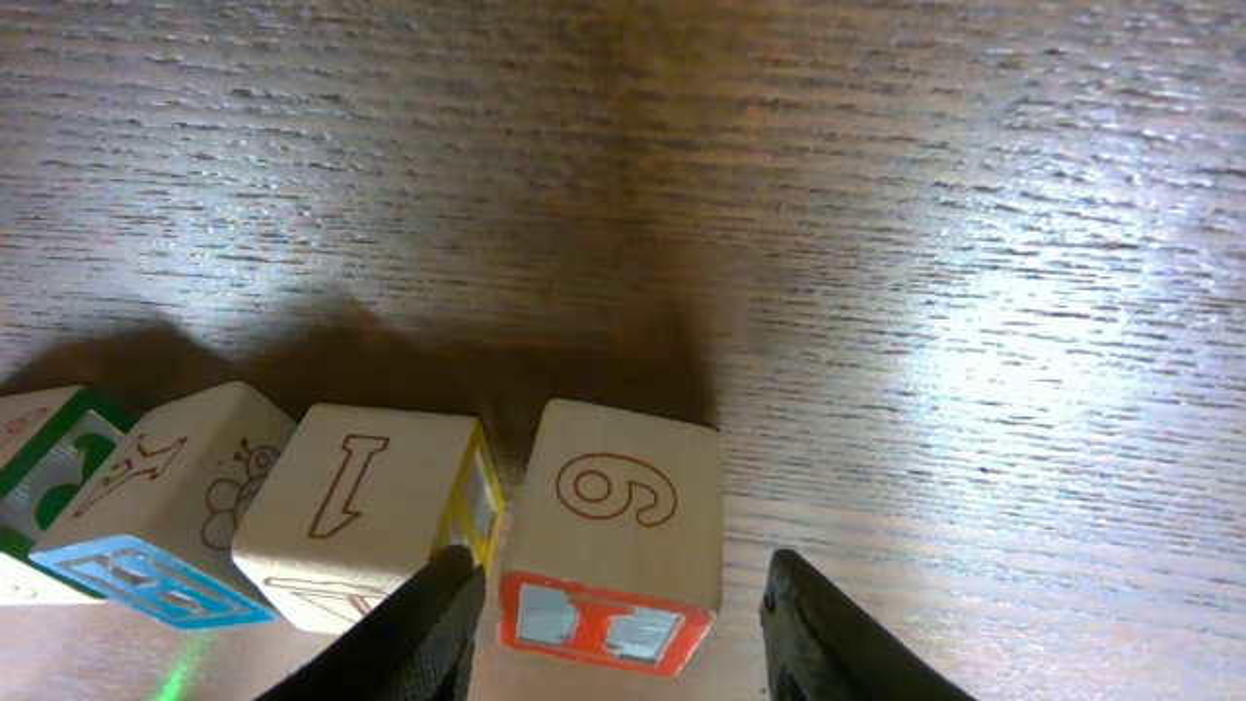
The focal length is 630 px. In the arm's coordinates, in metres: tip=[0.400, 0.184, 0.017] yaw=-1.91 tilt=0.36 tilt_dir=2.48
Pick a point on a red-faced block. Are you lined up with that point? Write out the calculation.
Red-faced block: at (614, 516)
Where the gripper would land: (616, 580)
Error right in the picture ≈ -0.001 m
Error up in the picture ≈ 0.012 m
Picture right, in the arm's axes = (cos(yaw), sin(yaw)) = (cos(-1.91), sin(-1.91)) = (-0.333, -0.943)
Picture up, in the arm's axes = (-sin(yaw), cos(yaw)) = (0.943, -0.333)
Move = error right × picture right + error up × picture up = -0.001 × (-0.333, -0.943) + 0.012 × (0.943, -0.333) = (0.012, -0.003) m
Target = tip + move = (0.400, 0.184) + (0.012, -0.003) = (0.412, 0.181) m
Length of the move = √(0.012² + (-0.003)²) = 0.012 m
Lined up (within 0.02 m)? 0.012 < 0.02, so yes
